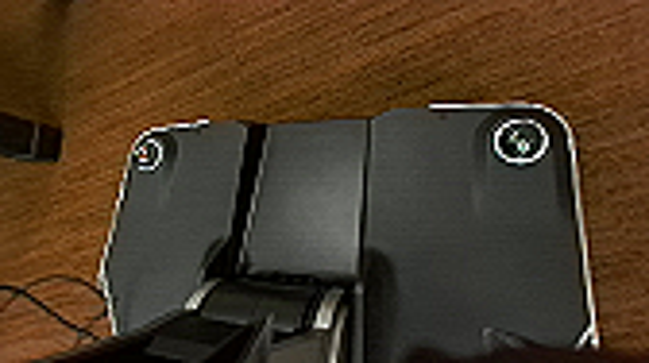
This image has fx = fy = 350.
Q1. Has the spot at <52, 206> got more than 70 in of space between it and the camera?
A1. nope

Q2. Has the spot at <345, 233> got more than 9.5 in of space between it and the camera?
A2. yep

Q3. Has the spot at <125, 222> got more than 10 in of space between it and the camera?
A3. yep

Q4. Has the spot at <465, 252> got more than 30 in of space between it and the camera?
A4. nope

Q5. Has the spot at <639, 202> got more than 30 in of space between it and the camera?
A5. nope

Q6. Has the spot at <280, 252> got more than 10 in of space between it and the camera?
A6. yep

